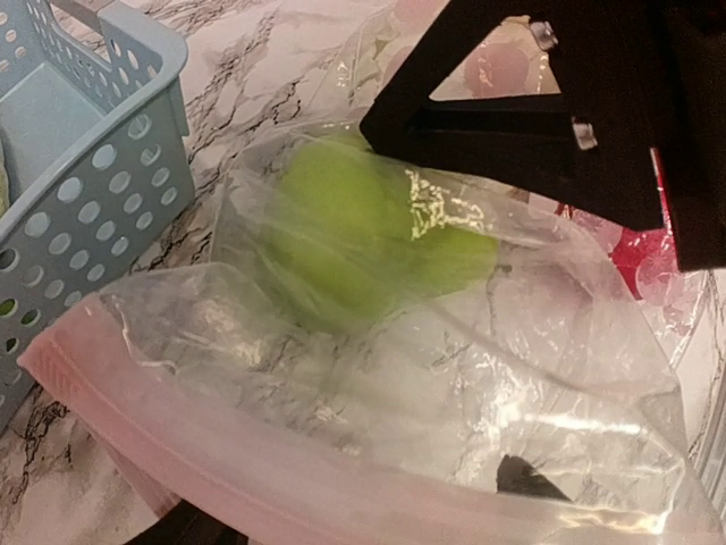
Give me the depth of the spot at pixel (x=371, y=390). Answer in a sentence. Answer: In this image, the depth of the spot at pixel (x=371, y=390) is roughly 156 millimetres.
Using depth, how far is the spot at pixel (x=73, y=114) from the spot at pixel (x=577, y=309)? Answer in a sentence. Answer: The vector from the spot at pixel (x=73, y=114) to the spot at pixel (x=577, y=309) has a length of 312 millimetres.
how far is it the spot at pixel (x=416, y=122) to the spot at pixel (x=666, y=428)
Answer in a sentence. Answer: The direct distance between the spot at pixel (x=416, y=122) and the spot at pixel (x=666, y=428) works out to 232 millimetres.
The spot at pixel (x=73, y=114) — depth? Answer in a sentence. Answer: The camera sees the spot at pixel (x=73, y=114) at a depth of 167 millimetres.
